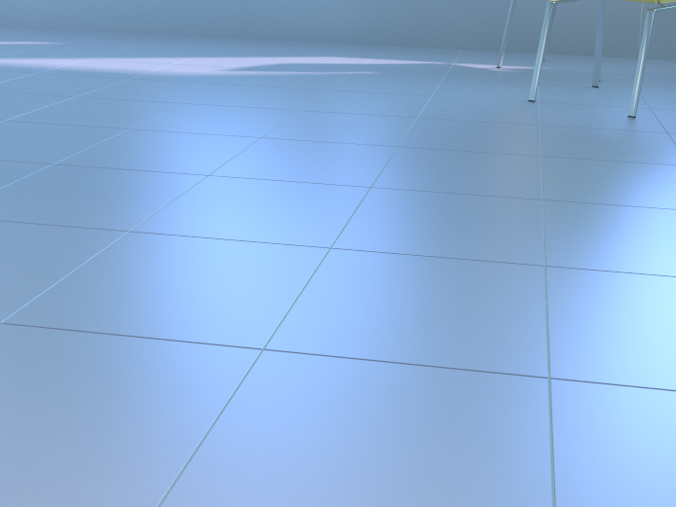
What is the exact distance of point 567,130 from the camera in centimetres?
238

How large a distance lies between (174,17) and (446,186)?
116 inches

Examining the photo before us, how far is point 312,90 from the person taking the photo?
2.91 m

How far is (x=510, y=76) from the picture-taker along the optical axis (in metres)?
3.33

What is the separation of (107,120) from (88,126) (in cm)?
9

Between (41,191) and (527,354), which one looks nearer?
(527,354)

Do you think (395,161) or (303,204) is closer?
(303,204)

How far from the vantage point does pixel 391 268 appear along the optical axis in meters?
1.36

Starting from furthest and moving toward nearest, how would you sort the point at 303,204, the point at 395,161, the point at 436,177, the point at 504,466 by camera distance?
the point at 395,161
the point at 436,177
the point at 303,204
the point at 504,466

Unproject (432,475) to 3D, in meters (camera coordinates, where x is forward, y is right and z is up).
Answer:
(0.83, 0.09, -0.21)

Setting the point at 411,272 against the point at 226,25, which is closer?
the point at 411,272

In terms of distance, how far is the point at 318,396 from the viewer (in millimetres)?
971

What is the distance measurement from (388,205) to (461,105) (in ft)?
3.75

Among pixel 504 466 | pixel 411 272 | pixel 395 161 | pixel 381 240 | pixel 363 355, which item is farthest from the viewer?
pixel 395 161

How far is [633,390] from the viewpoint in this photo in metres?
0.99

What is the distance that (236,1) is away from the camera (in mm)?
4269

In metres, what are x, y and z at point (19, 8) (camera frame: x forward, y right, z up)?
(4.51, -1.61, 1.25)

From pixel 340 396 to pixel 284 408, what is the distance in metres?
0.07

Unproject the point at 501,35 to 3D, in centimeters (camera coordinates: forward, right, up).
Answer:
(406, 77, 103)

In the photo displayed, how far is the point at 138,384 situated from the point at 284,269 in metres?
0.40

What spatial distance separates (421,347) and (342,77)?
226 centimetres

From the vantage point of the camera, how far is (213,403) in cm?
96

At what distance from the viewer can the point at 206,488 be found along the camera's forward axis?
2.65 feet
